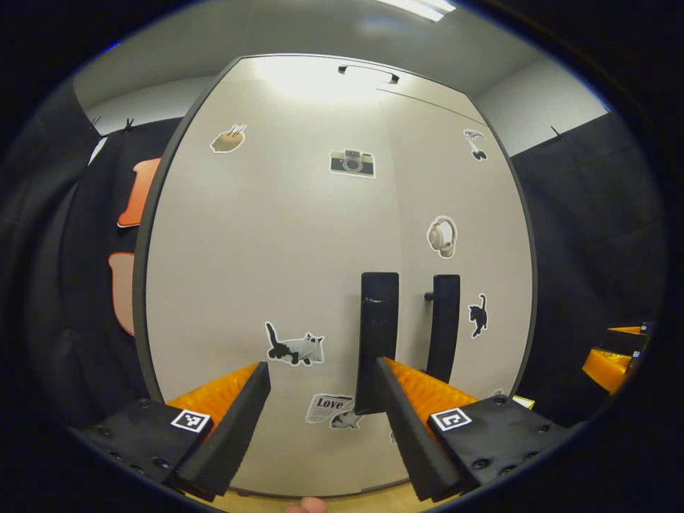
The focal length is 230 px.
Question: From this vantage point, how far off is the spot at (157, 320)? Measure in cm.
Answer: Somewhere near 16.7 centimeters.

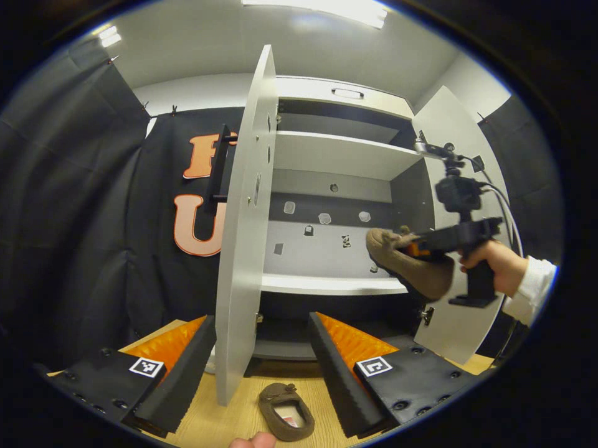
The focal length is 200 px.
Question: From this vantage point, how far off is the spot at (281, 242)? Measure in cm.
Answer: Somewhere near 82.7 centimeters.

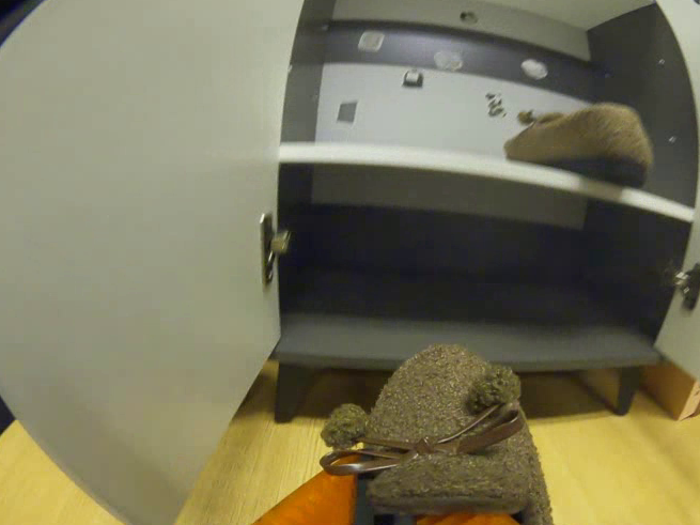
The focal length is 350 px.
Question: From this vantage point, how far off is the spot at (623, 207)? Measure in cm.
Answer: Somewhere near 46.6 centimeters.

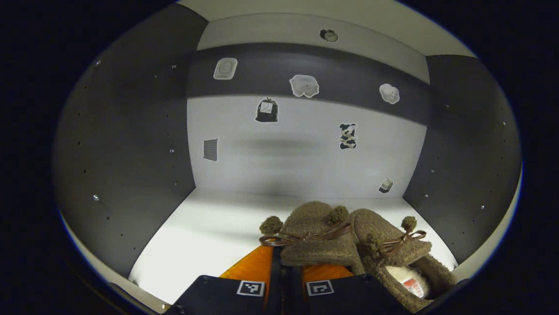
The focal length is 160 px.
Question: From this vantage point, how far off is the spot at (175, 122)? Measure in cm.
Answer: Somewhere near 24.6 centimeters.

